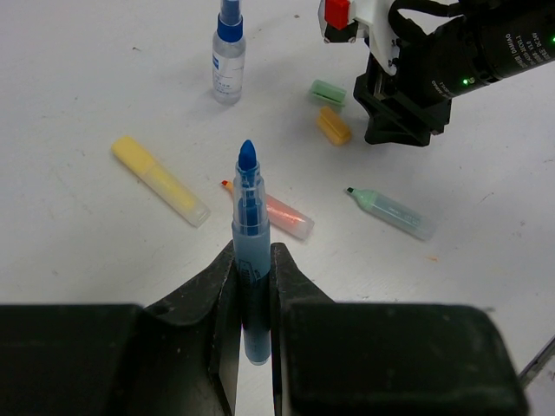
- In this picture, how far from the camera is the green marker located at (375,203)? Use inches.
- 14.3 in
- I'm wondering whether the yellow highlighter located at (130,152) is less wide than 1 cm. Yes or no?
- no
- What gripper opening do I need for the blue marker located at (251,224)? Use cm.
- 1.1 cm
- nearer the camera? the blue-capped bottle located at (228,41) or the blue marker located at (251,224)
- the blue marker
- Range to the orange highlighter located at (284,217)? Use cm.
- 34.6 cm
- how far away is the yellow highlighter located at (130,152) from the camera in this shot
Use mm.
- 335 mm
